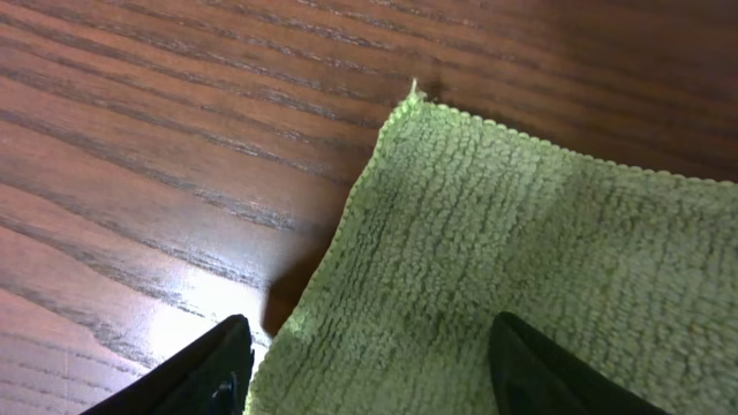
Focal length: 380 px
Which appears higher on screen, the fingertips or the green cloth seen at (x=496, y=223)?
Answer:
the green cloth seen at (x=496, y=223)
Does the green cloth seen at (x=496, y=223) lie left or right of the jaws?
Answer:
right
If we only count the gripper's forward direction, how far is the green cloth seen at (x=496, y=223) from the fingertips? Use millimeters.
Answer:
around 13 mm
